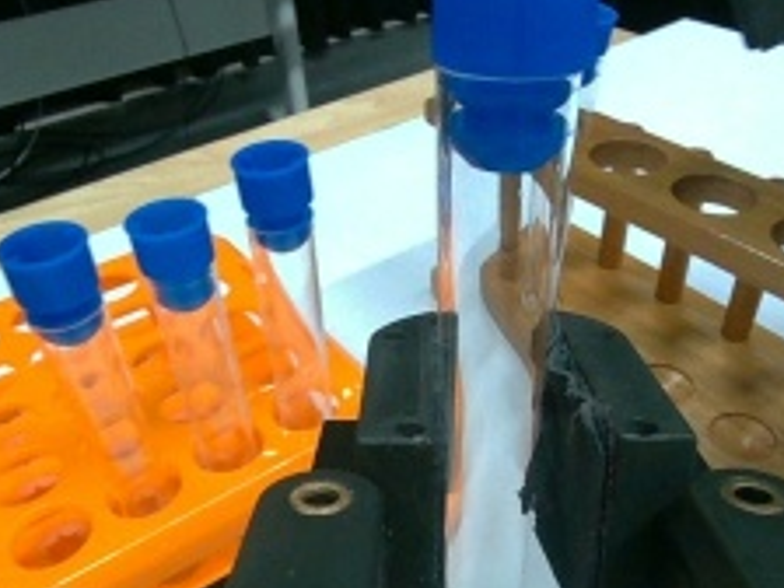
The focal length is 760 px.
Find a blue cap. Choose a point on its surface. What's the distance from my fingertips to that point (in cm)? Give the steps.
Where the fingertips would meet: pixel (484, 405), depth ≈ 11.4 cm
Blue cap: pixel (40, 253), depth ≈ 13.7 cm
Ahead = object depth - fingertip depth = 13.7 - 11.4 = 2.3 cm
Right of the fingertips ≈ -7.8 cm
Down from the fingertips ≈ -2.6 cm
Straight-line distance = √(ahead² + right² + down²) = √(2.3² + (-7.8)² + (-2.6)²) = 8.5 cm
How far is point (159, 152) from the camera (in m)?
1.870
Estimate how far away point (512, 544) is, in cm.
9.5
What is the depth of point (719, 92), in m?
0.464
